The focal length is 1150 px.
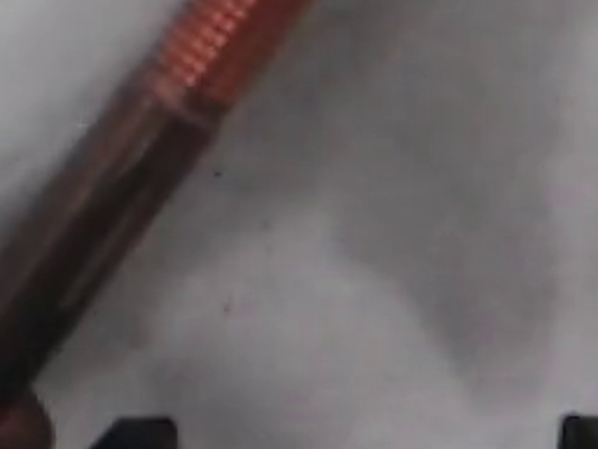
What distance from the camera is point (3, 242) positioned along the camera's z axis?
0.12 metres

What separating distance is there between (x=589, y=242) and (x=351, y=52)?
39mm

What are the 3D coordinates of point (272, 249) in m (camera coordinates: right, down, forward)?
(-0.003, 0.003, 0.128)

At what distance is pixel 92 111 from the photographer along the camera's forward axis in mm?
117

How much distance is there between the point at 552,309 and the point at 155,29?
0.06 metres

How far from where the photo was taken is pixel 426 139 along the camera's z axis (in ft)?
0.41

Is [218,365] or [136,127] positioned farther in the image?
[218,365]

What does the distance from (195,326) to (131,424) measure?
0.02m

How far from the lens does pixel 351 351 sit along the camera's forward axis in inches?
5.40

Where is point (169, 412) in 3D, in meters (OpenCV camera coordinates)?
(-0.015, 0.022, 0.137)

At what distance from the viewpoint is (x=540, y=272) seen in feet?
0.45

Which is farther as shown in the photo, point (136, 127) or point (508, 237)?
point (508, 237)

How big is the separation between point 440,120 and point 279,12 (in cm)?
2.4

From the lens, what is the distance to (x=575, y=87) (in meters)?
0.12

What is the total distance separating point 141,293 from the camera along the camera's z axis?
5.06 inches

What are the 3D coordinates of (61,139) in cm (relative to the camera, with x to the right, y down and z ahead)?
(-2.4, -0.9, 11.8)

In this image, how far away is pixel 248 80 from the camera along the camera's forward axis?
0.11m

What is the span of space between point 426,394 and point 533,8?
0.164 feet

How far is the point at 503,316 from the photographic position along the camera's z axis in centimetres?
13.8
